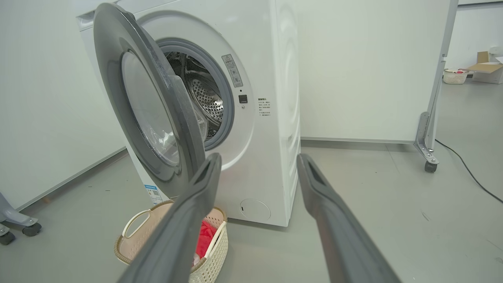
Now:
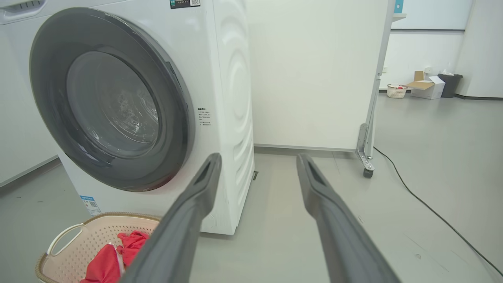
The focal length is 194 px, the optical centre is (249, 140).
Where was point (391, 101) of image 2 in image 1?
[448, 88]
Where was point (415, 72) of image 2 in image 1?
[478, 53]
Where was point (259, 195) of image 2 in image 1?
hidden
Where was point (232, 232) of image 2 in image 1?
[286, 224]
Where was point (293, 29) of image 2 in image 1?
[343, 13]
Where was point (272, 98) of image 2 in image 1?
[319, 88]
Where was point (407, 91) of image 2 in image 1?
[468, 75]
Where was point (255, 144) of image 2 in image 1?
[303, 137]
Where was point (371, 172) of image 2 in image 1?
[434, 166]
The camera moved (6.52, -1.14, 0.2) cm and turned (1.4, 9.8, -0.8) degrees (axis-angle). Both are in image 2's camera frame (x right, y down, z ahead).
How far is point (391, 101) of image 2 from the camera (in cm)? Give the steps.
In image 1: (448, 88)
Lens distortion: too large to triangulate
Depth ≈ 233.3 cm
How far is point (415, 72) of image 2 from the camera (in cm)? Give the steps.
In image 1: (478, 53)
Lens distortion: too large to triangulate
Depth ≈ 266.0 cm
